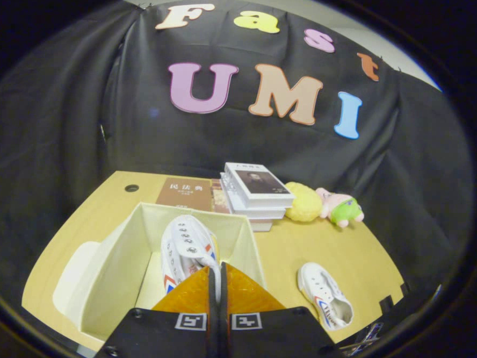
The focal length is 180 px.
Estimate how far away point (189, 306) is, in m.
0.08
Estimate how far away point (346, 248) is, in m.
0.45
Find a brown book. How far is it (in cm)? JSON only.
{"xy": [185, 193], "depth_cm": 57.6}
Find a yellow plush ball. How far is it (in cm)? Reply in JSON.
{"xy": [306, 208], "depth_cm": 52.3}
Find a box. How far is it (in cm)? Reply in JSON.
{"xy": [110, 279], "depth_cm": 17.2}
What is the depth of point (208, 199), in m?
0.56
